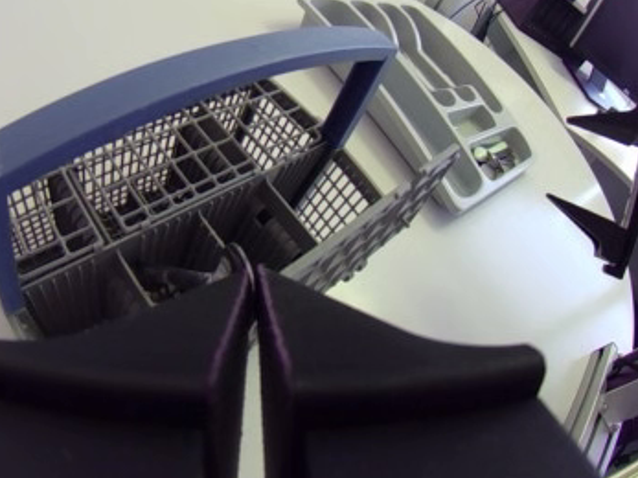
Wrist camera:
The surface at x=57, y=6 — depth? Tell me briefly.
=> It's roughly 15.1 inches from the lens.
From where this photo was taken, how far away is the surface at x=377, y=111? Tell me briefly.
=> Maybe 19.3 inches.
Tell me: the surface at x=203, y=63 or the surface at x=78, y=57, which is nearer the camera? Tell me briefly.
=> The nearer one is the surface at x=203, y=63.
